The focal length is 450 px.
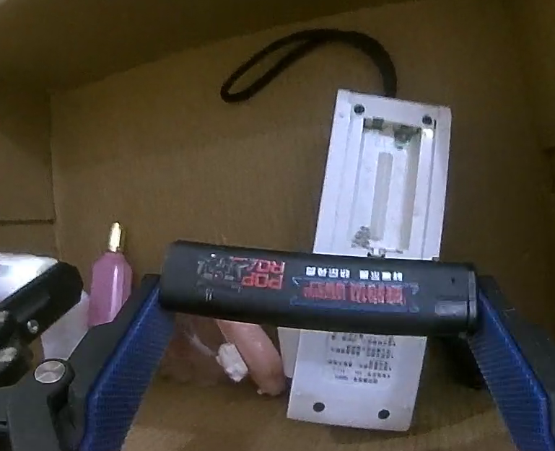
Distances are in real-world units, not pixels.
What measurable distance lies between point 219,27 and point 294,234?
0.337 feet

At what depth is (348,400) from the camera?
0.145 metres

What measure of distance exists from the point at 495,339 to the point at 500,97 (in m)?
0.118

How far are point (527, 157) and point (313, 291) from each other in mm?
117

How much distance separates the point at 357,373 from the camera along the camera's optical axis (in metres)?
0.146

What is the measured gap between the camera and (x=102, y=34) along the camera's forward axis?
180 mm

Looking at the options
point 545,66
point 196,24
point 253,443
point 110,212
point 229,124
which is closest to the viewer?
point 545,66

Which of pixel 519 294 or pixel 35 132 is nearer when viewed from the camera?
pixel 519 294

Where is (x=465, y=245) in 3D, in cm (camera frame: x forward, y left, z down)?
(17.3, -7.8, 1.0)

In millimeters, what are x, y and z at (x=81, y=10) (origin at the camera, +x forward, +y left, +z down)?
(153, 83, -84)

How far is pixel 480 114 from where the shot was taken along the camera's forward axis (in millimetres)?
168

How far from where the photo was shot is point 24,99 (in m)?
0.235

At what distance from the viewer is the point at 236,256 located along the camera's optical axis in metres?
0.112

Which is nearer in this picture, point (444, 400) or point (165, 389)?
point (444, 400)

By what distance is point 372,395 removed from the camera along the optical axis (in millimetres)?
144

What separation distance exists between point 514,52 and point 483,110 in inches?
1.21

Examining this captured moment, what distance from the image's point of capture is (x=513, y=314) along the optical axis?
0.091 m
